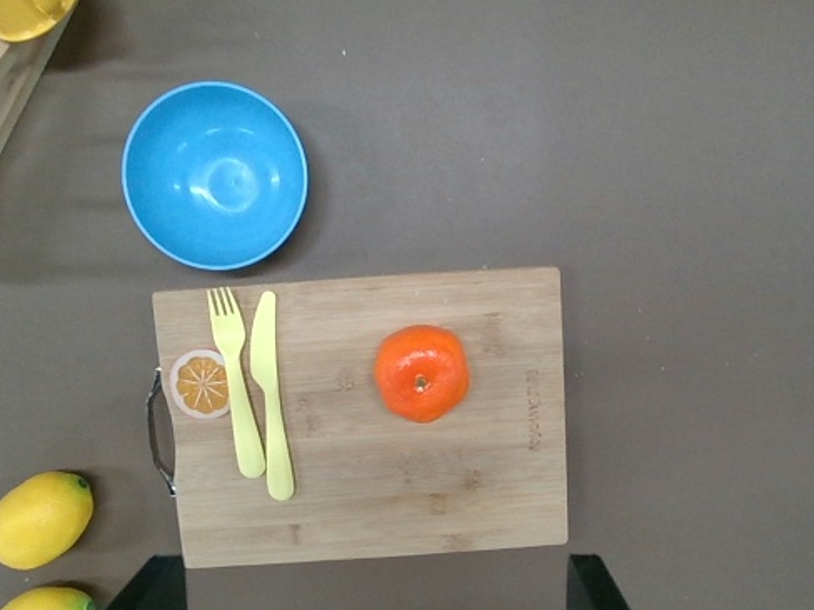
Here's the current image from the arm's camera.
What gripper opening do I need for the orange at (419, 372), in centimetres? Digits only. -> 6.8
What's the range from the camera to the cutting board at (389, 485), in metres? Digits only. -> 0.543
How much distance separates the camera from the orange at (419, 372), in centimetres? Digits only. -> 47.3
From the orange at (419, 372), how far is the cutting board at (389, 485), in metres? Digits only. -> 0.125
